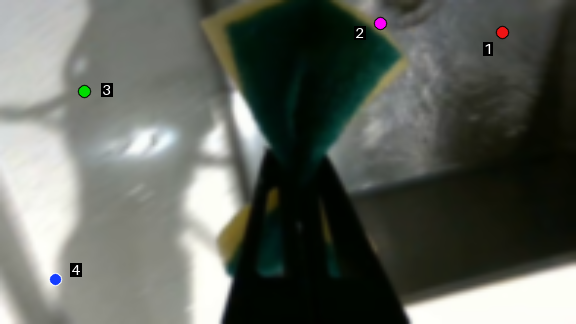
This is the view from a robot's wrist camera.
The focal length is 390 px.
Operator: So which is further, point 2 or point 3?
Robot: point 2
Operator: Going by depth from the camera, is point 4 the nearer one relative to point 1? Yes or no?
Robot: yes
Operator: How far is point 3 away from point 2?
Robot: 15.1 inches
